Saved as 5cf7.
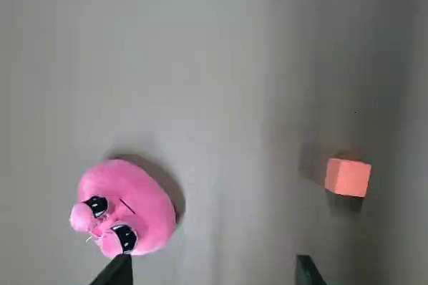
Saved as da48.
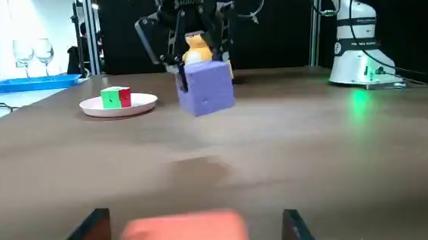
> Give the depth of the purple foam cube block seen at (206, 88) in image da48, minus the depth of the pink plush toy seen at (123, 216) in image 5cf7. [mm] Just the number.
-106
